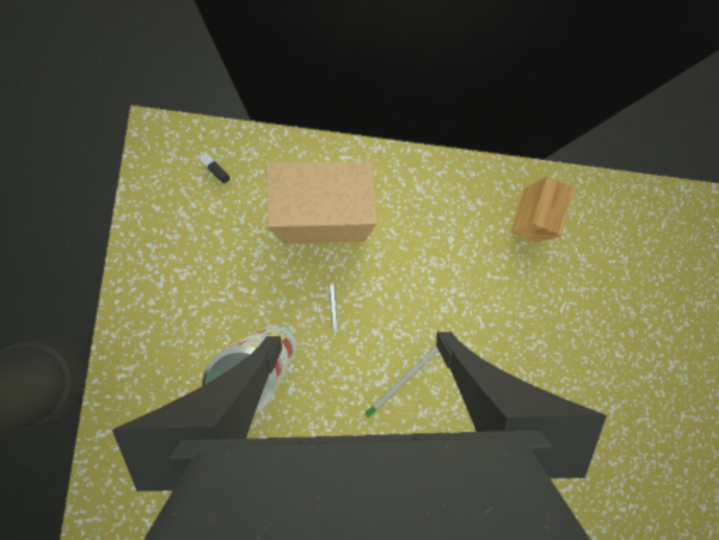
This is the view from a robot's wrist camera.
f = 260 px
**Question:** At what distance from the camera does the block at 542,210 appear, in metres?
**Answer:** 0.330 metres.

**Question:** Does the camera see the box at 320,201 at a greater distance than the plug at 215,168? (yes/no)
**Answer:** No.

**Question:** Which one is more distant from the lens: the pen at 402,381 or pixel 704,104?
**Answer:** Pixel 704,104.

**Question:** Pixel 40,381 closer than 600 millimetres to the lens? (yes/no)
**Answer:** Yes.

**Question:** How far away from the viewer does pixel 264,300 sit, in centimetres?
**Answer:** 32.7 centimetres.

